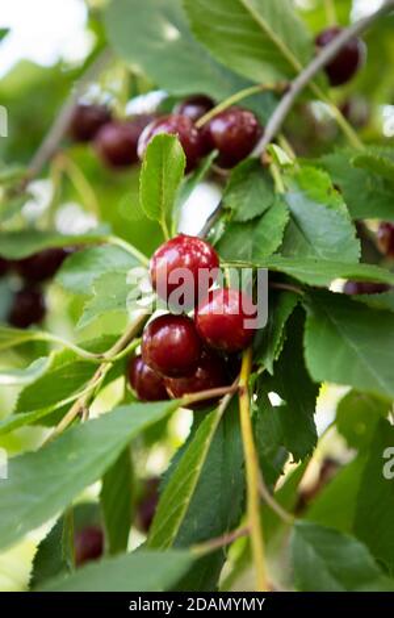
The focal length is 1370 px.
The red cherry at pixel (183, 259) is how far from the camera? Use millimeters. A rough figure will do. Tell me briefly.

Roughly 393 mm from the viewpoint.

Less than 600 mm between the lens and the green leaf at pixel (128, 573)? Return a boolean.

True

camera-to-cluster of cherries at pixel (179, 124) minus camera-to-point at (348, 356)? Use millimeters. A rough figure will do. Tell me briefly.

The gap is 98 mm.

Checking: how far is the cherry stem at pixel (252, 472) from my camera right now? Use millimeters. A rough figure will do. Tell me briefly.

It's roughly 362 mm from the lens.

